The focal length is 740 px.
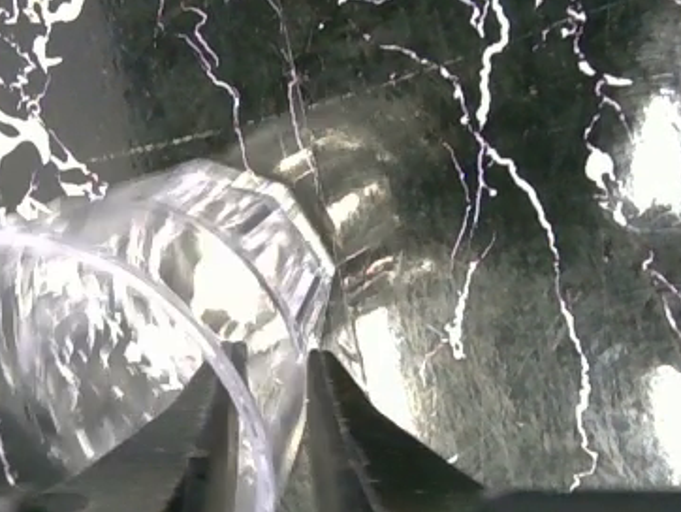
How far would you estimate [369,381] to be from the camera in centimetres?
21.0

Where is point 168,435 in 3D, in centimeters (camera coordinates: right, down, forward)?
(-2.3, 2.4, 9.5)

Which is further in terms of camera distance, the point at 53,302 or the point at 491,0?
the point at 53,302

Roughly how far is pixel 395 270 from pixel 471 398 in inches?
1.60

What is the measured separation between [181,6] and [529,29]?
8.8 centimetres

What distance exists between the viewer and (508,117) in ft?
0.58

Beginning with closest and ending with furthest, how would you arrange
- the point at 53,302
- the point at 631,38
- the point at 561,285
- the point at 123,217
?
the point at 631,38
the point at 561,285
the point at 123,217
the point at 53,302

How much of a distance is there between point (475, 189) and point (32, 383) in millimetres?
165

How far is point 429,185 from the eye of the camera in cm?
18.8

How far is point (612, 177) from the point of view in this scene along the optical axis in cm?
17.5

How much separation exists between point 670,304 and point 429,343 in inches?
2.33

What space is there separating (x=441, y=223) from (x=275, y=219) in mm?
44

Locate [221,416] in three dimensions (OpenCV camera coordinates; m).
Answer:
(-0.018, 0.024, 0.106)

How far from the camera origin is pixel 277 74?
191 mm

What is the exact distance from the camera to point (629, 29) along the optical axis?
0.17 metres

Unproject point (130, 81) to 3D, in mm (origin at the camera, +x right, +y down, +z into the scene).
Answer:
(-59, -49, 204)

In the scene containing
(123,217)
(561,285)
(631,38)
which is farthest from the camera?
(123,217)

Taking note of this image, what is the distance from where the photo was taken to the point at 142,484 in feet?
0.26

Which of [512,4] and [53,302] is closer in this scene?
[512,4]

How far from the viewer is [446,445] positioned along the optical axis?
0.21 m

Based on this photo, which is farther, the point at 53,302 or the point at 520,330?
the point at 53,302

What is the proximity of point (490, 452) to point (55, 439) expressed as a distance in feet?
0.49

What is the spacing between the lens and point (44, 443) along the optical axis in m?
0.26
